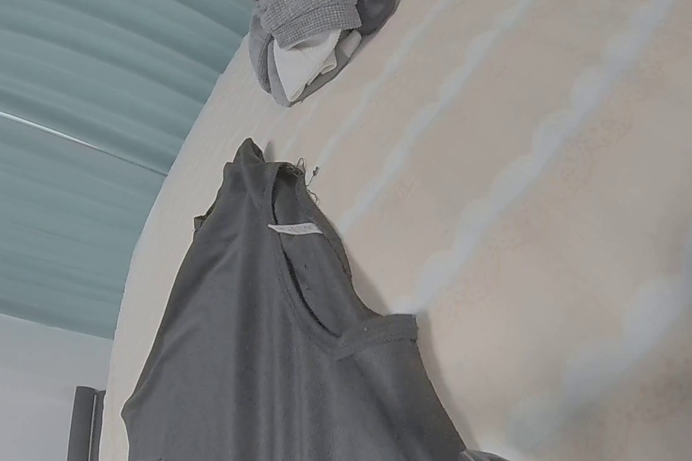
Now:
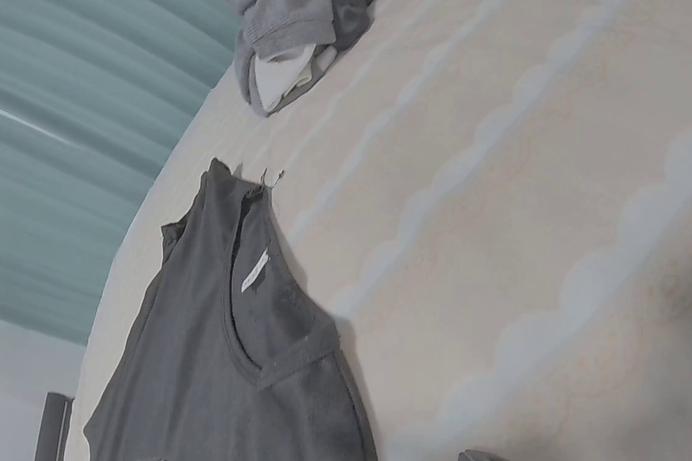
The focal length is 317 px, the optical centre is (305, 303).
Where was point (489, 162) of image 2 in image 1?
[550, 173]
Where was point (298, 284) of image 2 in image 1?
[349, 294]
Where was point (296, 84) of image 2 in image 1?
[320, 72]
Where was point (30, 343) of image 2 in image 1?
[58, 339]
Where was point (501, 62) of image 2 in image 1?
[553, 58]
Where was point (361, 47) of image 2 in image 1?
[389, 31]
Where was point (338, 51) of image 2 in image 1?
[363, 36]
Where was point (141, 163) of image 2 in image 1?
[155, 155]
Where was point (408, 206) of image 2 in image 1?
[464, 215]
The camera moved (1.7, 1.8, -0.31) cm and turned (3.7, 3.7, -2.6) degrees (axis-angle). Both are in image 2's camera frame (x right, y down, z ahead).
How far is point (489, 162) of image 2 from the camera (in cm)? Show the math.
In image 1: (550, 173)
Lens distortion: too large to triangulate
Depth by eye ≈ 11.6 cm
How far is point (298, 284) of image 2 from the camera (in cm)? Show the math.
In image 1: (349, 294)
Lens distortion: small
Corrected for the turn = (349, 294) rotated by (-3.7, -3.7, 2.6) degrees = (328, 316)
Parallax in y = 316 − 284 = 32 px
Pixels from centre = 316 − 303 = 13 px
Depth = (focal length × move down − pixels from centre × move ahead) / parallax = (317 × 1.8 − 13 × (-0.31)) / 32 = (570.6 − (-4.03)) / 32 = 574.63 / 32 = 18.0 cm
